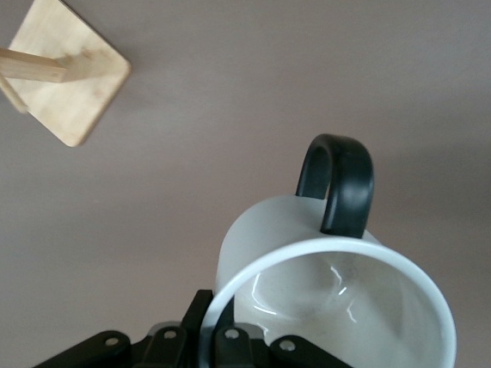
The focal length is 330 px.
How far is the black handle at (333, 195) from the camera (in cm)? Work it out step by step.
Physical size ≈ 3.7 cm
Endpoints: (326, 233), (346, 136)
Apparent size = √((346 - 326)² + (233 - 136)²) = 99 px
Distance from the camera = focal length × physical size / apparent size = 330 × 3.7 / 99 = 12.3 cm
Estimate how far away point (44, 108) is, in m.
0.498
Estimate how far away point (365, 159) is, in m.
0.116
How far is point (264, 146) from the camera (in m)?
0.470
